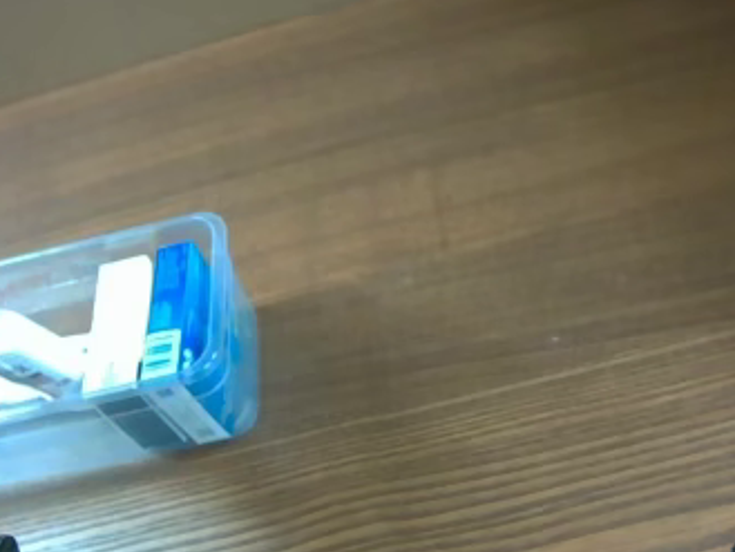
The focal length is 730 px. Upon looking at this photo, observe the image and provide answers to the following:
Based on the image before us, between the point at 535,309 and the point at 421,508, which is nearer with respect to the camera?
the point at 421,508

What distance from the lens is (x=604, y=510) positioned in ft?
1.338

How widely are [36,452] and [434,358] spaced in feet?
0.916

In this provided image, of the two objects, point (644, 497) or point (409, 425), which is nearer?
point (644, 497)

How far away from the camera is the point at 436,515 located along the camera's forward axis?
1.415 ft

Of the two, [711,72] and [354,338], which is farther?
[711,72]

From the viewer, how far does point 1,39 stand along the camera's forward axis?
2.557ft

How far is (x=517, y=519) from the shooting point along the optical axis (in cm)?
41.7

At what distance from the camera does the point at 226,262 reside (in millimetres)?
487

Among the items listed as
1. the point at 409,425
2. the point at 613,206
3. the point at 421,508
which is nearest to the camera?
the point at 421,508

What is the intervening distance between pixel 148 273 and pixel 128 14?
16.01 inches

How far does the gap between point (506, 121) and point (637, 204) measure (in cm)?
14.5

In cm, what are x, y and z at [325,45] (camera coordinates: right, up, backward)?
(-4.3, 23.7, -76.1)

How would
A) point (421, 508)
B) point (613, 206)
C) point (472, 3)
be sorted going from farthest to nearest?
1. point (472, 3)
2. point (613, 206)
3. point (421, 508)

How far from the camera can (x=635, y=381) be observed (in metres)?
0.452

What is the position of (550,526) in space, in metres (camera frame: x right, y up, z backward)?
(0.106, -0.145, -0.410)

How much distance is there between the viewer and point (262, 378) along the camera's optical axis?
1.717ft

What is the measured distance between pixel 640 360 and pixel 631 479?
8.1 cm

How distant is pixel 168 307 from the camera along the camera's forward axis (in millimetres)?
469

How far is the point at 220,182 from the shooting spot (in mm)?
668

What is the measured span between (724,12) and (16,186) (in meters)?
0.694

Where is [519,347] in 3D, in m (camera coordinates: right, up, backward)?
(0.103, -0.049, -0.487)
